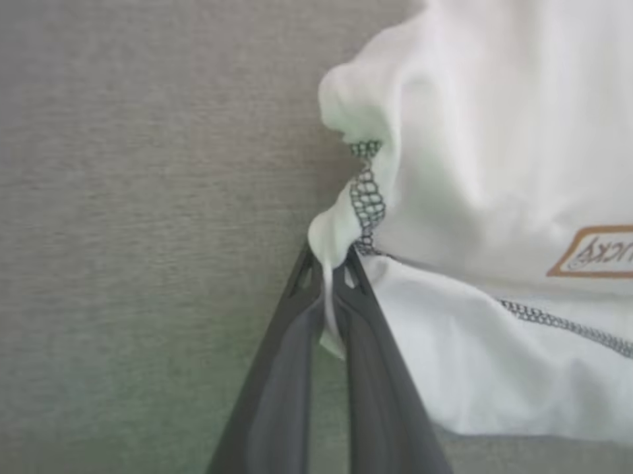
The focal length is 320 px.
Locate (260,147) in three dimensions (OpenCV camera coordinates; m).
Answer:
(-0.023, -0.036, 0.127)

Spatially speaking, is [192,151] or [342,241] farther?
[192,151]

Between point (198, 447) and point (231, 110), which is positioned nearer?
point (198, 447)

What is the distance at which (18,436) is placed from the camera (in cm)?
9.3

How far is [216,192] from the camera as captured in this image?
11.9 cm

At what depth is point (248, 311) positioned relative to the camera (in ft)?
0.37

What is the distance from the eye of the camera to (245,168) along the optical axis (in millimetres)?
124

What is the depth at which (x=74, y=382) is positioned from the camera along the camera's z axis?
0.10 metres

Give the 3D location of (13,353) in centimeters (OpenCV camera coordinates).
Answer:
(-9.4, 3.6, 9.6)

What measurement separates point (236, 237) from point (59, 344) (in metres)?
0.06

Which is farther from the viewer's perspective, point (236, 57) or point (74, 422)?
point (236, 57)

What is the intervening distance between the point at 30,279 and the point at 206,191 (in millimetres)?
62

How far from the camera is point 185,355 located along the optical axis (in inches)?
4.22

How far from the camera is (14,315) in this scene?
0.10m

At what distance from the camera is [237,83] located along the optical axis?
132 millimetres

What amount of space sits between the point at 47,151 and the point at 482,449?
202mm

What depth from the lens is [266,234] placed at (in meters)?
0.12

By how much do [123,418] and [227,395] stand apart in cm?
3.2

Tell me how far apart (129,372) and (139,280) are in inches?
1.15

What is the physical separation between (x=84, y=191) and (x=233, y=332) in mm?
71

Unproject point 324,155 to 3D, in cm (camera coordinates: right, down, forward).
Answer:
(0.3, -3.4, 13.3)
